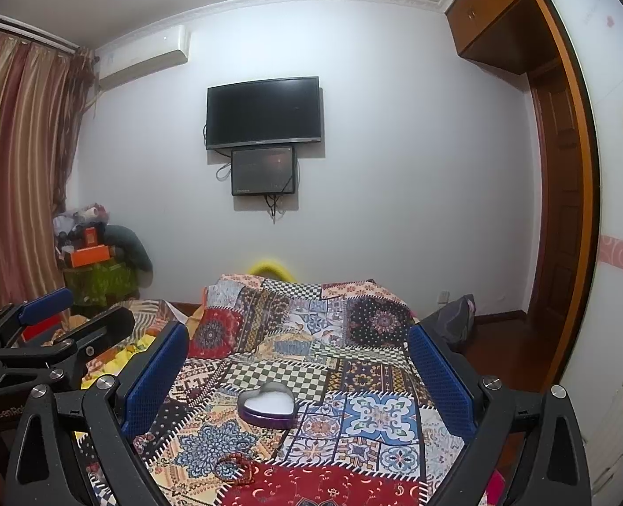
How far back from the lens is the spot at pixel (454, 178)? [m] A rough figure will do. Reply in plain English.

That's 1.60m.

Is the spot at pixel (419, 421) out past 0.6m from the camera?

no

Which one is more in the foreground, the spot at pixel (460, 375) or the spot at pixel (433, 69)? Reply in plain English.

The spot at pixel (460, 375), I think.

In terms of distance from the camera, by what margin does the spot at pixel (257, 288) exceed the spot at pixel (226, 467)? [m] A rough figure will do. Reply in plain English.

About 0.78m further away.

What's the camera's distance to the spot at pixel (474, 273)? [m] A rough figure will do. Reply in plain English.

About 1.73m.

